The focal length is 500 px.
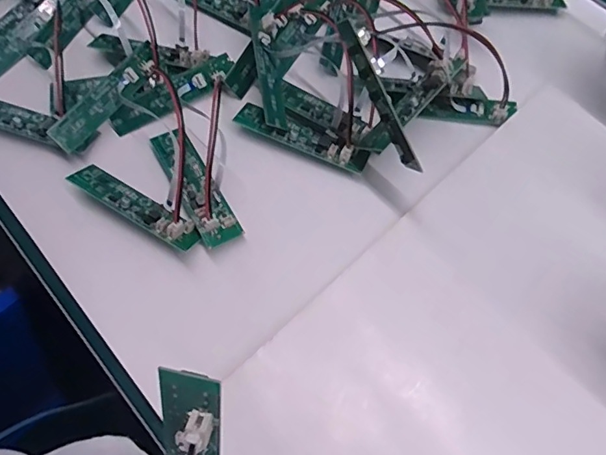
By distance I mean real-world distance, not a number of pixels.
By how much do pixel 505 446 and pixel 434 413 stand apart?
3.5cm

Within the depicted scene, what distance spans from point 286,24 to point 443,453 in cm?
26.7

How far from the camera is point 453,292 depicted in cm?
26.6

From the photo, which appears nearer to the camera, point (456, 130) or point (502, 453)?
point (502, 453)

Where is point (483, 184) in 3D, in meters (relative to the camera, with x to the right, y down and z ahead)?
(0.104, -0.025, 0.291)

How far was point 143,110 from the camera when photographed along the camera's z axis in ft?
0.998

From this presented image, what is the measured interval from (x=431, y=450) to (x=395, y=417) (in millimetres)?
21

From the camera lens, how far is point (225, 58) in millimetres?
309

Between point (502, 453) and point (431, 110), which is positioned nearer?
point (502, 453)

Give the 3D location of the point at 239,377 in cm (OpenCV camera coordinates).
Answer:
(-3.1, 7.3, 24.0)

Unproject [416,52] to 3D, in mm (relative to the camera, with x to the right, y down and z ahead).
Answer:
(72, -111, 318)

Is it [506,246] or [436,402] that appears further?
[506,246]

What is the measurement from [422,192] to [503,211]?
4.6 centimetres

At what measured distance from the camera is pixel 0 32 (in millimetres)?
327

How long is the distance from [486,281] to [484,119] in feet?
0.334

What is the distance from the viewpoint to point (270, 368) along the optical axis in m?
0.243

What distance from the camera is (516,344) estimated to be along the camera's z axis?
10.10 inches

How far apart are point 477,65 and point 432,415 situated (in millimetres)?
217

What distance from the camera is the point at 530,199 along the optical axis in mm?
288

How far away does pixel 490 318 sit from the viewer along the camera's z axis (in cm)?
26.1

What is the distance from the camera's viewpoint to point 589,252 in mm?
275

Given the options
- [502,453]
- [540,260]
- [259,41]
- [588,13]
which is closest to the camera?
[502,453]

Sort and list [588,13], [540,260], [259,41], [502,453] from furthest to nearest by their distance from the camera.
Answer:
1. [588,13]
2. [259,41]
3. [540,260]
4. [502,453]
